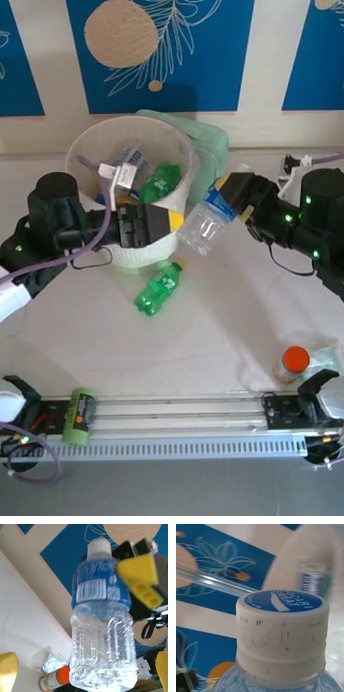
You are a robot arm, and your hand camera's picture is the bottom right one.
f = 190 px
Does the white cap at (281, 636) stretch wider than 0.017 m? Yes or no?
Yes.
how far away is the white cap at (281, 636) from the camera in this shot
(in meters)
Maybe 0.064 m.
